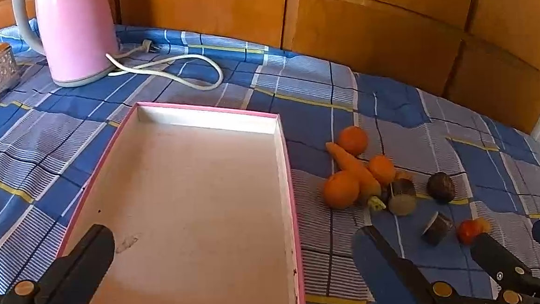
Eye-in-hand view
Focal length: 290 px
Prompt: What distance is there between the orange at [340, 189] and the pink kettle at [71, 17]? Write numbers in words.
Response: Eighteen inches

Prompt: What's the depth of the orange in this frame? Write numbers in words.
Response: Eleven inches

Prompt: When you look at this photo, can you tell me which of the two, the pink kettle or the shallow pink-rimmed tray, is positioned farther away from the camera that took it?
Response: The pink kettle

